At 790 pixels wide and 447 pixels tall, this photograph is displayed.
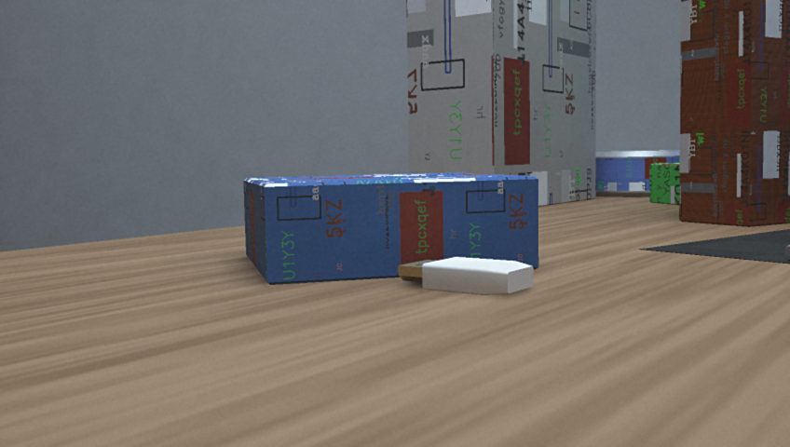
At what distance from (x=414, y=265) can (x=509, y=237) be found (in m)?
0.039

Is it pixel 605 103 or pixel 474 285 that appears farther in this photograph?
pixel 605 103

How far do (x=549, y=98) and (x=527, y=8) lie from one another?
0.062m

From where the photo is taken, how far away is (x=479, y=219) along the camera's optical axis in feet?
0.819

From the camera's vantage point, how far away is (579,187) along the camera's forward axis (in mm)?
600

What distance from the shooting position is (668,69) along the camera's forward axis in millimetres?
2946

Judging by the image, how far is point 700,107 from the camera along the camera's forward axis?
399 millimetres

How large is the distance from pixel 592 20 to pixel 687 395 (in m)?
0.526

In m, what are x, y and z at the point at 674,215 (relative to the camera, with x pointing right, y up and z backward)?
(0.152, 0.004, -0.454)

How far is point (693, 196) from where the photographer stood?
0.406m

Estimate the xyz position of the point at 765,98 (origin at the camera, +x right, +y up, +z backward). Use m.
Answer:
(0.168, 0.057, -0.378)

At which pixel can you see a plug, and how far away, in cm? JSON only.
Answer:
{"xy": [469, 276], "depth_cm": 21.3}

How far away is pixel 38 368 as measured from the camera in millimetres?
146

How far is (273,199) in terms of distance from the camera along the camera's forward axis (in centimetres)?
23.4

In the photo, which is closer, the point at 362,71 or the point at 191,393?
the point at 191,393

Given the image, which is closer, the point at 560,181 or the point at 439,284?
the point at 439,284

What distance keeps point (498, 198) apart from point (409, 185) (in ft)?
0.093

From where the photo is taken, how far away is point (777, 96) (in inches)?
15.05
